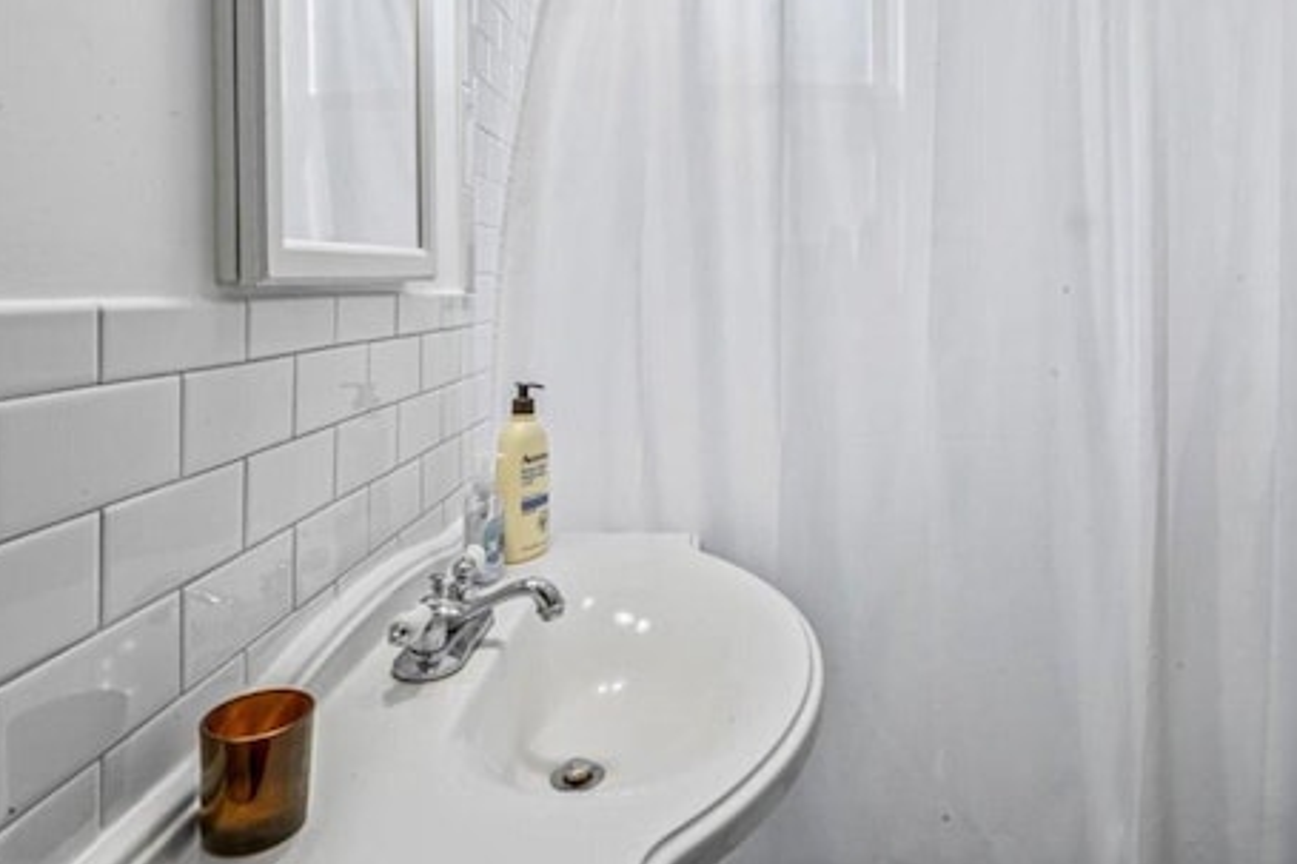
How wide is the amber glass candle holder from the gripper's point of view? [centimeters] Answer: 6.5
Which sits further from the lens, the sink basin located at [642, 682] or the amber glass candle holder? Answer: sink basin
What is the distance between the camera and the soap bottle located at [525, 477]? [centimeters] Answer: 108.9
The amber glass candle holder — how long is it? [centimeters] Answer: 10.0
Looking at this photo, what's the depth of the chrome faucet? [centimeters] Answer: 84.0
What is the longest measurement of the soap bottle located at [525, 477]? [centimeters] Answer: 18.9
